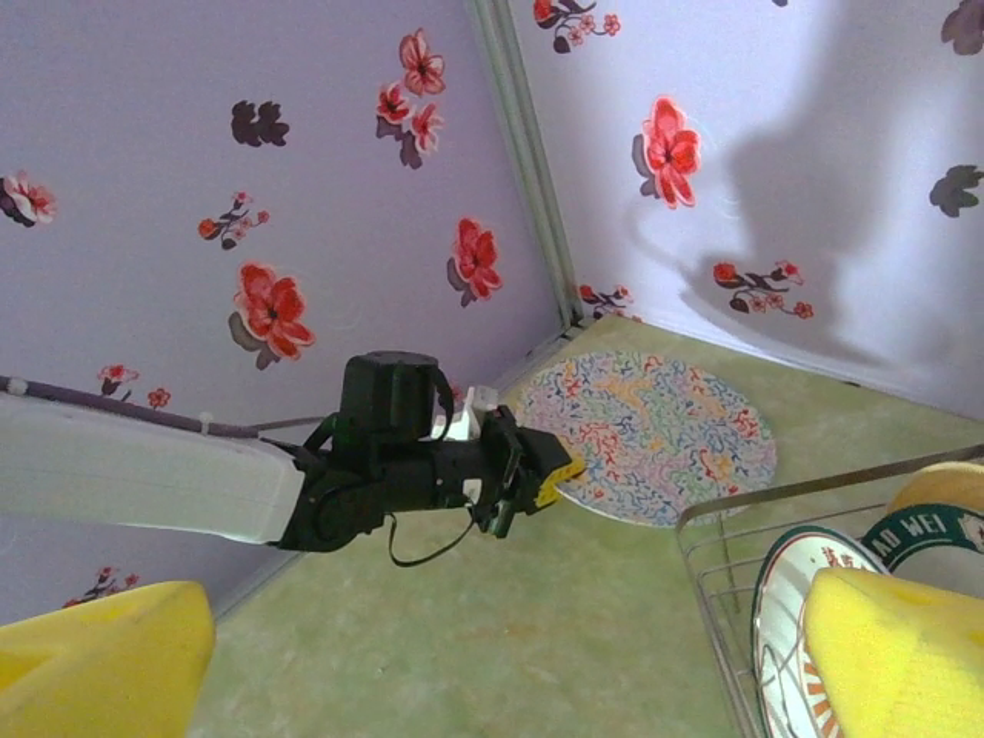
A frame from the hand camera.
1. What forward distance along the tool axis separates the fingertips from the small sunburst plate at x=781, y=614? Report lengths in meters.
0.218m.
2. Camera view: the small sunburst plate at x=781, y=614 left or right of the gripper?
Right.
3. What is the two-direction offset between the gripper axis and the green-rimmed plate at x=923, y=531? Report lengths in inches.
9.8in to the right / 6.2in down.
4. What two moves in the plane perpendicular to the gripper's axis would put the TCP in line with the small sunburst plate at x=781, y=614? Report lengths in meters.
0.185m to the right / 0.236m down.
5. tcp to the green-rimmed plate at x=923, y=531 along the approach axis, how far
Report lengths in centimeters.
20.6cm.
